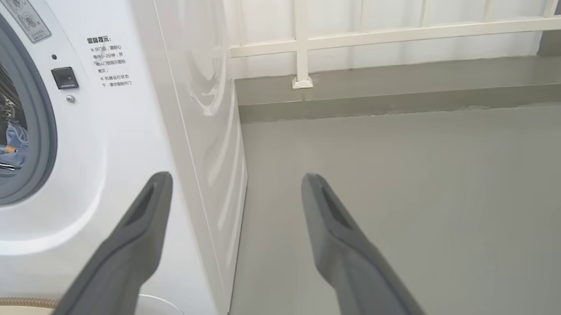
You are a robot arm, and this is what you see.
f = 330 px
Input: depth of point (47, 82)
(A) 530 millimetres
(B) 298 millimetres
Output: (B) 298 millimetres
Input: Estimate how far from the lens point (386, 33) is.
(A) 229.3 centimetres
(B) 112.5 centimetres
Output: (B) 112.5 centimetres
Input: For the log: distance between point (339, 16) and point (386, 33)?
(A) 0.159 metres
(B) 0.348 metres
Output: (A) 0.159 metres
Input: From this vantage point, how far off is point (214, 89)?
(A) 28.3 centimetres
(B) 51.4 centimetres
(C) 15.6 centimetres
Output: (B) 51.4 centimetres
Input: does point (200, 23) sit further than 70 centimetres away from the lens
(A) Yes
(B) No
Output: (B) No
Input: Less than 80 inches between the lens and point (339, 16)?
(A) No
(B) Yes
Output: (B) Yes
